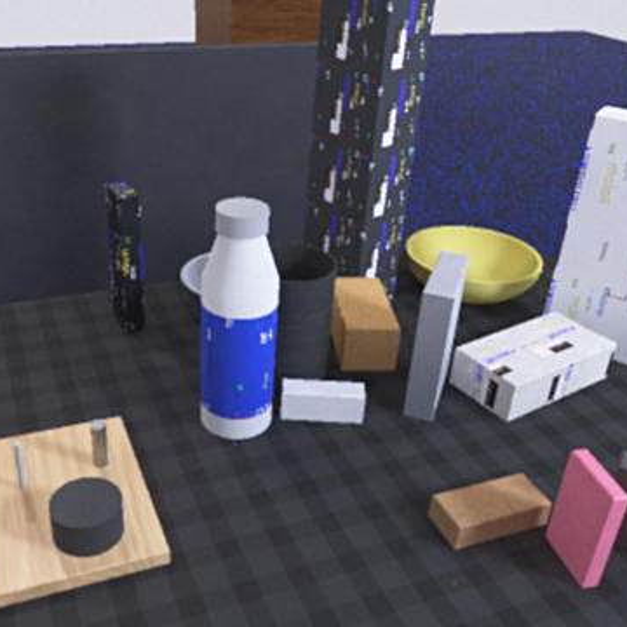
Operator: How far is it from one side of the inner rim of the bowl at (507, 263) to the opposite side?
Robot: 110 millimeters
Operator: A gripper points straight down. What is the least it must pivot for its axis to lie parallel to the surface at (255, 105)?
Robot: 0 deg
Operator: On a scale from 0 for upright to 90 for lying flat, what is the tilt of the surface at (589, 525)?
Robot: 0 deg
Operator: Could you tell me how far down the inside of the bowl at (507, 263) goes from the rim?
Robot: 30 millimeters
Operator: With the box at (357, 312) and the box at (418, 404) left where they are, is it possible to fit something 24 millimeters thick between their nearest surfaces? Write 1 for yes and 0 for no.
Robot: 0
